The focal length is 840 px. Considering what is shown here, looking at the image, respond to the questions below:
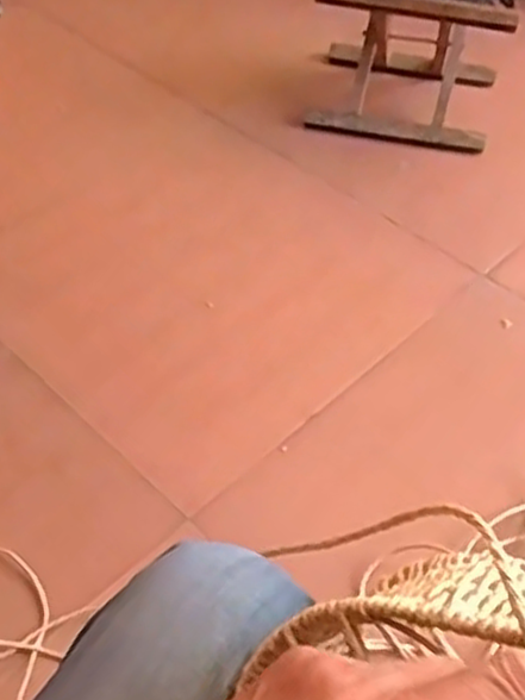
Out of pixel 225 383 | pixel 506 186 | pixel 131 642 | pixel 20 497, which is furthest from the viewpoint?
pixel 506 186

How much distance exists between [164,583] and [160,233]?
926mm

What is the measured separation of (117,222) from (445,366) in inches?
21.71

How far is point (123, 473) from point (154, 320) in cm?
24.0

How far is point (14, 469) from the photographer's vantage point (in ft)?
3.330

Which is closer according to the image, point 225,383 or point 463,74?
point 225,383

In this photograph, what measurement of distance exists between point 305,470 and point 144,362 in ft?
0.881

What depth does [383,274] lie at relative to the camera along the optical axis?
1.278m

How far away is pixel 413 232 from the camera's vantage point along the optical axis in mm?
1322

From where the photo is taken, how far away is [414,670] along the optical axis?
288 mm

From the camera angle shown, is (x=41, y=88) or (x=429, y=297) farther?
(x=41, y=88)

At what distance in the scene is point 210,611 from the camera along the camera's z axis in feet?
1.372

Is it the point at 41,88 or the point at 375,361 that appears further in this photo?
the point at 41,88

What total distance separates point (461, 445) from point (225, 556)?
0.668 meters

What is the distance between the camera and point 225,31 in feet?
5.502

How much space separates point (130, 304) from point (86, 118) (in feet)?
1.491

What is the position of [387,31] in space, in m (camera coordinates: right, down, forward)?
(0.216, -0.553, 1.482)

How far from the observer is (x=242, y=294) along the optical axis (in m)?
1.250

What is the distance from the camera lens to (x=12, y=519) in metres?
1.002

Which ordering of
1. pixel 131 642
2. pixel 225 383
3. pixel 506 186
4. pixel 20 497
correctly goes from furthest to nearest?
pixel 506 186, pixel 225 383, pixel 20 497, pixel 131 642

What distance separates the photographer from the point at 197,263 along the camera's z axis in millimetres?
1269

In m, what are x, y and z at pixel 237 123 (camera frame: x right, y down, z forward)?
(-0.045, -0.397, 1.475)

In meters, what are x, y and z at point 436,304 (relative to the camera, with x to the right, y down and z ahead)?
(0.249, -0.066, 1.228)
